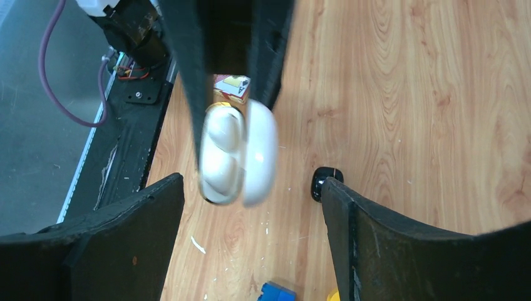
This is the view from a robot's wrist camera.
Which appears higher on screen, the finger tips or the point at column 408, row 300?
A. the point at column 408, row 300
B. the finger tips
B
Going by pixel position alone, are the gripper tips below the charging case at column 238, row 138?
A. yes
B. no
A
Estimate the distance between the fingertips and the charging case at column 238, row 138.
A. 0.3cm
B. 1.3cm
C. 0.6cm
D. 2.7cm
D
